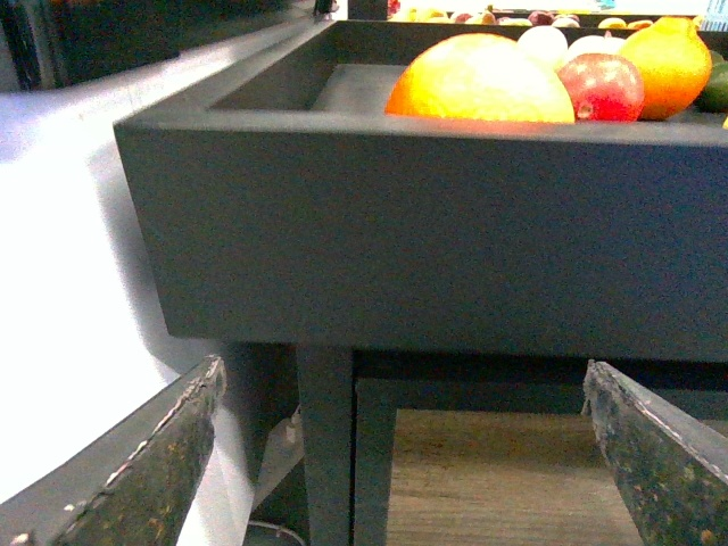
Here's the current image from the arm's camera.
Of the spot at pixel (143, 143) and the spot at pixel (602, 328), the more distant from the viewpoint is the spot at pixel (602, 328).
The spot at pixel (619, 353) has a depth from the camera of 0.187 m.
The z-distance from the camera to the spot at pixel (224, 331) is 0.186 m.
Seen from the camera, the spot at pixel (145, 441) lies at a depth of 0.071 m.
In this image, the depth of the spot at pixel (462, 44) is roughly 0.195 m.
The distance from the spot at pixel (602, 328) to the spot at pixel (145, 441) is 0.171 m.
Taking depth into account, the spot at pixel (224, 331) and the spot at pixel (171, 154) are 0.073 m apart.
